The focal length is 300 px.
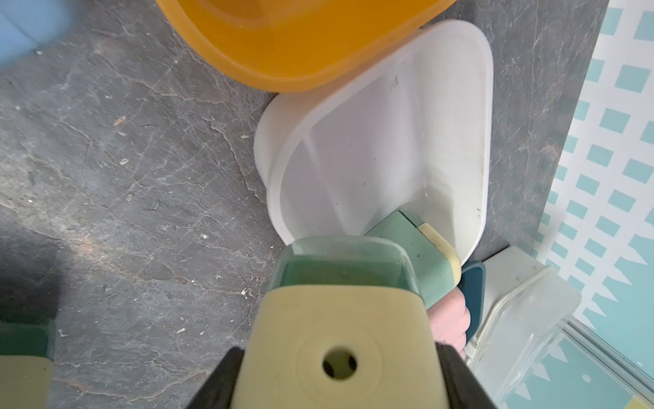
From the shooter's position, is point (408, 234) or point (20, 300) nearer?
point (20, 300)

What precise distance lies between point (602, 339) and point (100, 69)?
93.2 centimetres

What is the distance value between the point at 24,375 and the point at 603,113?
25.38 inches

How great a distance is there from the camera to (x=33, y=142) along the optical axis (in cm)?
14.7

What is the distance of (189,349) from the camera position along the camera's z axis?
0.885 ft

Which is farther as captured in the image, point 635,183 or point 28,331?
point 635,183

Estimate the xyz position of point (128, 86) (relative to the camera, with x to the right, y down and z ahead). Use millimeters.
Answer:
(-100, -56, 154)

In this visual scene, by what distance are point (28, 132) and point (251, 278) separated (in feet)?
0.55

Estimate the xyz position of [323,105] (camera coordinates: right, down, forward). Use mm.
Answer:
(-1, -43, 138)

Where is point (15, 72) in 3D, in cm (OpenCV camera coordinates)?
(-13.4, -5.3, 13.2)

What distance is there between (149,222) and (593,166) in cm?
61.5

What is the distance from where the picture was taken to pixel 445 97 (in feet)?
0.73

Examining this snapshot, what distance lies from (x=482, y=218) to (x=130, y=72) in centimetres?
29.0

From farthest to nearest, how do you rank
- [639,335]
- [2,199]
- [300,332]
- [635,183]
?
[639,335] > [635,183] > [2,199] > [300,332]

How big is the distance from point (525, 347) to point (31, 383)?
1.780 ft

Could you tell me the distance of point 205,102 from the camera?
175 millimetres

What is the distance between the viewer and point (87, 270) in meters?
0.19

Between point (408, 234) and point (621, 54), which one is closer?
point (408, 234)

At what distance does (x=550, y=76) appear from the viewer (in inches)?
13.39

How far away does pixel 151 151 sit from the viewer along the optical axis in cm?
17.4

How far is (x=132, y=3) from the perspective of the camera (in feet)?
0.45

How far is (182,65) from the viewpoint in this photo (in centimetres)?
16.0

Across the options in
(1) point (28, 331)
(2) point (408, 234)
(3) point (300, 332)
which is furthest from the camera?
(2) point (408, 234)
